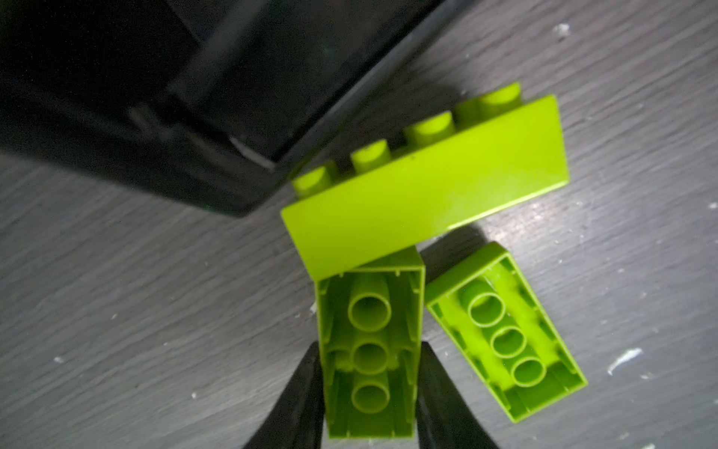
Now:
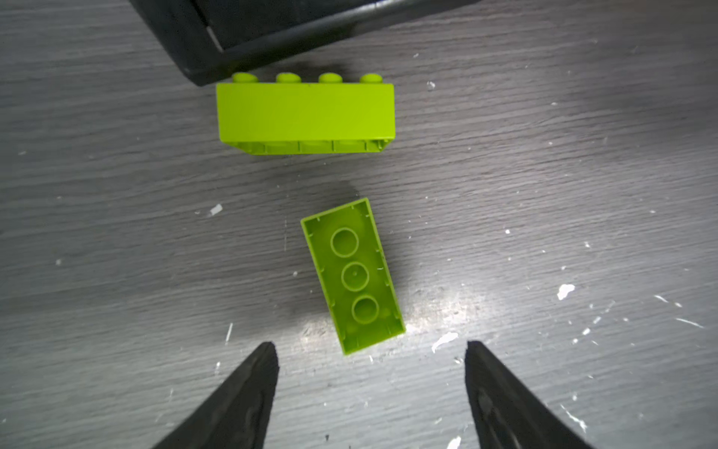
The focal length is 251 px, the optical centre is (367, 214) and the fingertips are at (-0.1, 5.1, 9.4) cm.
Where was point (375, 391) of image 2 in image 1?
[542, 426]
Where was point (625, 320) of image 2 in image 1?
out of view
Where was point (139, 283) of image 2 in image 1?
[270, 393]
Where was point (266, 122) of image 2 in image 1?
[364, 235]
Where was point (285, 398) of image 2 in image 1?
out of view
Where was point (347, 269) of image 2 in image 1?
[497, 338]
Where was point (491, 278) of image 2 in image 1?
[689, 274]
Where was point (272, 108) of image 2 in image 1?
[364, 212]
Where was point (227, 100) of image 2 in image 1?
[300, 227]
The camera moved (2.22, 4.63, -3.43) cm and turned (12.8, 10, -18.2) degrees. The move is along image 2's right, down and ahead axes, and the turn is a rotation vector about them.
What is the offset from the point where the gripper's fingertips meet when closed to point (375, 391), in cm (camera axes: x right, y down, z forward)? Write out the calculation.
Match in image 1: (542, 426)
Lens distortion: small
With the camera's turn undone = (542, 426) rotated by (-12.8, -10, 18.2) degrees = (427, 569)
Disparity in y = 569 - 391 = 178 px
Pixels from centre = 569 - 214 = 355 px
Depth = (focal length * move down - pixels from centre * move ahead) / disparity = (251 * 4.63 - 355 * (-3.43)) / 178 = (1162.13 - (-1217.65)) / 178 = 2379.78 / 178 = 13.4 cm
Right of the camera ≈ 0.4 cm
Down from the camera ≈ 8.8 cm
Offset = (right, down, depth) - fingertips = (0.4, 8.8, 13.4) - (-0.1, 5.1, 9.4) = (0.5, 3.7, 4.0) cm
Between the fingers? no
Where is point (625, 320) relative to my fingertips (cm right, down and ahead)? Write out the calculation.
Match in image 1: out of view, so can't triangulate
Depth by eye ≈ 15.0 cm
Right of the camera ≈ 15.4 cm
Down from the camera ≈ 6.0 cm
Offset = (right, down, depth) - fingertips = (15.4, 6.0, 15.0) - (-0.1, 5.1, 9.4) = (15.5, 0.9, 5.6) cm
Between the fingers? no
